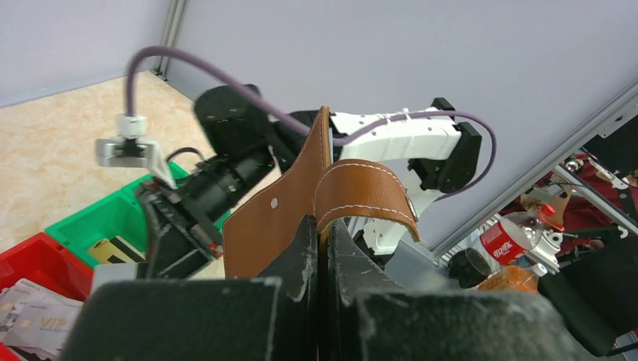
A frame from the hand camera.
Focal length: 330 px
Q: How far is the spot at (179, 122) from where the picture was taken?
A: 33.6 in.
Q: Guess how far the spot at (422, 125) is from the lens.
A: 17.1 in.
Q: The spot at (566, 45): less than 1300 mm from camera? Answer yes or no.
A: Yes.
